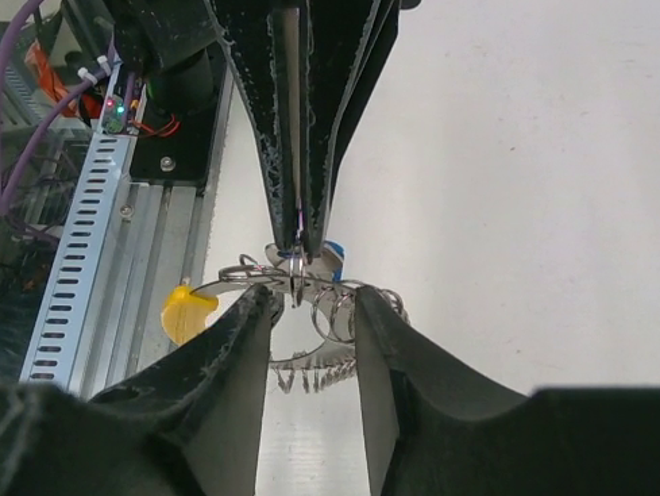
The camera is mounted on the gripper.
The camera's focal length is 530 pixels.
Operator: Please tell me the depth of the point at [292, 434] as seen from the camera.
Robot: 14.9in
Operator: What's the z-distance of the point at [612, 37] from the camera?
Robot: 22.3in
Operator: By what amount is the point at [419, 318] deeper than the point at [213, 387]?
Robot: 13.5in
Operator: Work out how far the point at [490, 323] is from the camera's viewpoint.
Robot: 16.6in
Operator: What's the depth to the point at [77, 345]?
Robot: 15.9in
